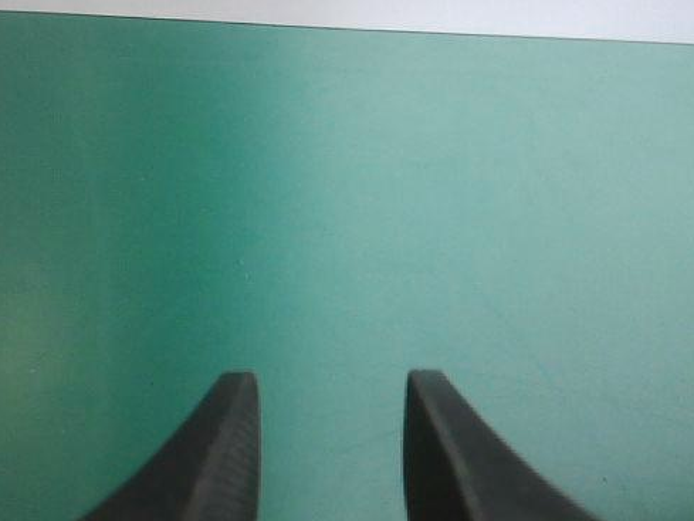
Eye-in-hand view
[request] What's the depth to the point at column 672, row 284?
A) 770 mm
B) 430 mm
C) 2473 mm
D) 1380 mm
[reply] B
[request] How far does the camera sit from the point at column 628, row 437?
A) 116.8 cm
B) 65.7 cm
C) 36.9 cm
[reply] C
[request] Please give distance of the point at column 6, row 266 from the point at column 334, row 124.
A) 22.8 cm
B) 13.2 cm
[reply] A
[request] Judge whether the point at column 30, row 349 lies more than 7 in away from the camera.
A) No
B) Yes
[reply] B
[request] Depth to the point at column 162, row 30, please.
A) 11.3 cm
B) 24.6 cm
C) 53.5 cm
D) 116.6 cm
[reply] C
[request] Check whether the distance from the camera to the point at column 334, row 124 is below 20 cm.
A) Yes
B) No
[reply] B
